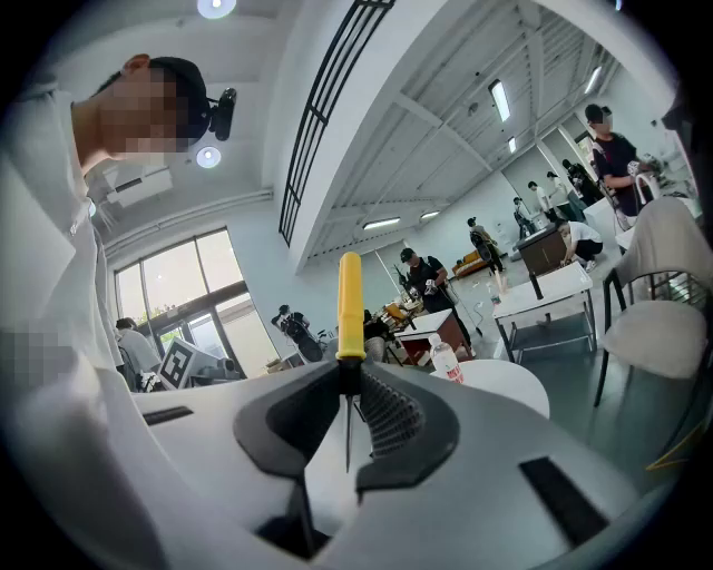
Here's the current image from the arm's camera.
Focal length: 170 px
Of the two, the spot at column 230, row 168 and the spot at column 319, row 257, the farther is the spot at column 319, row 257.
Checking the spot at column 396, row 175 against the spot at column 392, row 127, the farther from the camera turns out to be the spot at column 396, row 175.
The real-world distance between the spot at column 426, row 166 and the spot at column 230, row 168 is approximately 377 cm.
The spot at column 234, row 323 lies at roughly 322 cm from the camera.
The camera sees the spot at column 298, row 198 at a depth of 263 cm.
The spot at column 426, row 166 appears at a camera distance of 276 cm.
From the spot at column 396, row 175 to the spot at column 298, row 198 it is 175 cm.
